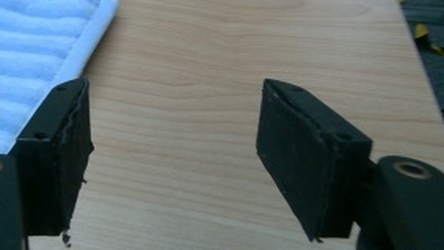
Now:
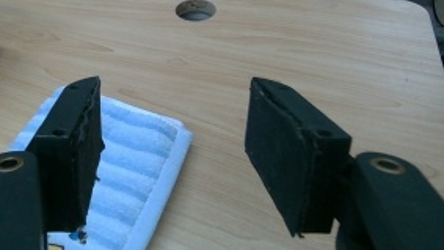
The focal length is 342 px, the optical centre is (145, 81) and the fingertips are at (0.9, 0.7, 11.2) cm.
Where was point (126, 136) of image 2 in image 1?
[44, 9]
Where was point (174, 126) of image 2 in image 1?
out of view
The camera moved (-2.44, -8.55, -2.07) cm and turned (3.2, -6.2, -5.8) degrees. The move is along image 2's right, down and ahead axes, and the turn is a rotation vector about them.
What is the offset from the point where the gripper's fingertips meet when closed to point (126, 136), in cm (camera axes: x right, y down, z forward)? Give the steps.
In image 1: (44, 9)
Lens distortion: small
With the camera's turn undone = (44, 9) rotated by (-3.2, 6.2, 5.8) degrees = (90, 23)
Disparity in y = 23 - 136 = -113 px
Pixels from centre = 23 - 81 = -58 px
Depth = (focal length × move down - pixels from centre × move ahead) / disparity = (342 × (-8.55) - (-58) × (-2.07)) / (-113) = (-2924.1 - 120.06) / (-113) = -3044.16 / (-113) = 26.9 cm
Right of the camera = (x - centre x) × depth / focal length = (126 - 145) × 26.9 / 342 = -1.5 cm
Down from the camera = (y - centre y) × depth / focal length = (136 - 81) × 26.9 / 342 = 4.3 cm
Offset = (right, down, depth) - fingertips = (-1.5, 4.3, 26.9) - (0.9, 0.7, 11.2) = (-2.4, 3.6, 15.7) cm
Would closing now pinch that exact spot? no
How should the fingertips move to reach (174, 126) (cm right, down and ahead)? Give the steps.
In image 1: out of view, so can't triangulate
Estimated depth ≈ 26.9 cm
Right of the camera = (x - centre x) × depth / focal length = (174 - 145) × 26.9 / 342 = 2.3 cm
Down from the camera = (y - centre y) × depth / focal length = (126 - 81) × 26.9 / 342 = 3.5 cm
Offset = (right, down, depth) - fingertips = (2.3, 3.5, 26.9) - (0.9, 0.7, 11.2) = (1.4, 2.8, 15.7) cm
Would closing now pinch that exact spot? no
